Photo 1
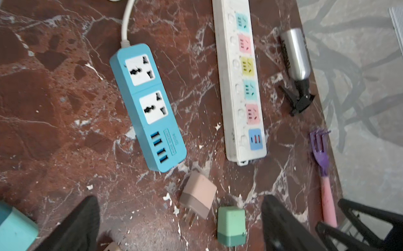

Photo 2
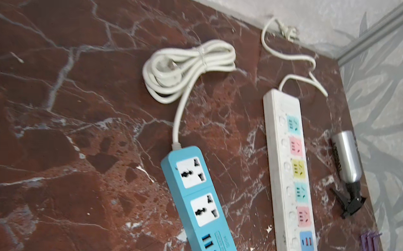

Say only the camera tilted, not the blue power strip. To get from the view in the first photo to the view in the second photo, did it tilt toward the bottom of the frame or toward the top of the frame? toward the top of the frame
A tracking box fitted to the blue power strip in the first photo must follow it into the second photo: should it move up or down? down
